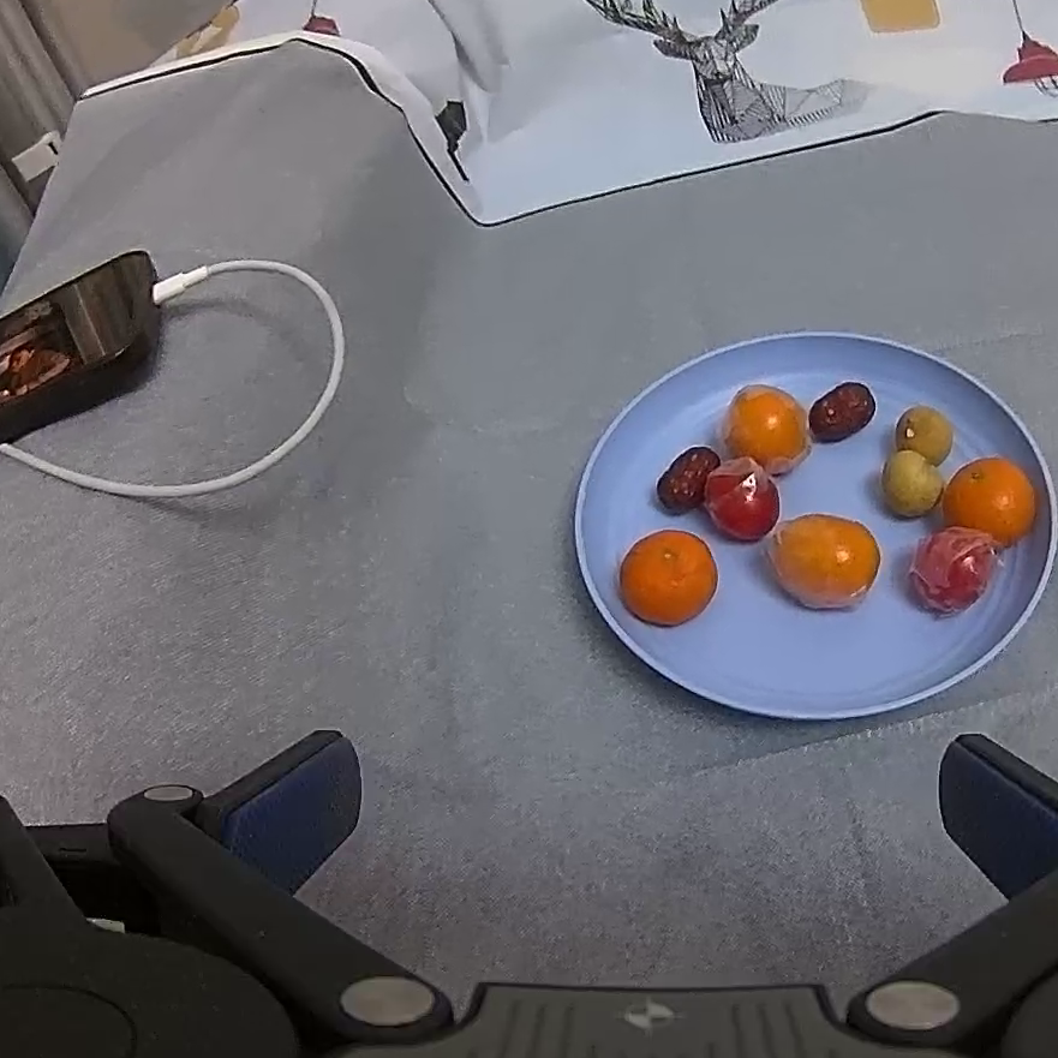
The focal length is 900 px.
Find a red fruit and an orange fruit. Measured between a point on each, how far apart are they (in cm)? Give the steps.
Red fruit: pixel (952, 566), depth ≈ 32.3 cm
Orange fruit: pixel (665, 577), depth ≈ 34.0 cm
Difference in the image plane ≈ 10.8 cm
Depth difference = 34.0 - 32.3 = 1.7 cm
Straight-line distance = √(difference in the image plane² + depth difference²) = √(10.8² + 1.7²) = 10.9 cm
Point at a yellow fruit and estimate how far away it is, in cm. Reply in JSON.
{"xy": [912, 485], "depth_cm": 35.6}
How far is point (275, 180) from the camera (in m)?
0.370
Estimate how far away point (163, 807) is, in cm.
8.8
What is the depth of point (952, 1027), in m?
0.057
